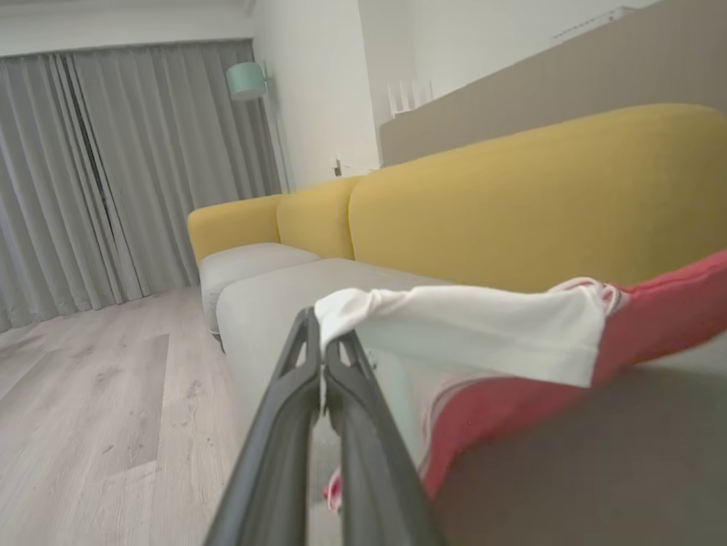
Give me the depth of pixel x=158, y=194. 120.4 in
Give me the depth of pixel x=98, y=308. 113.7 in
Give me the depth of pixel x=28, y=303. 105.7 in
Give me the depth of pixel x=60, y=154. 105.8 in
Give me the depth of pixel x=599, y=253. 26.7 in
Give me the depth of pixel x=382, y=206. 51.5 in
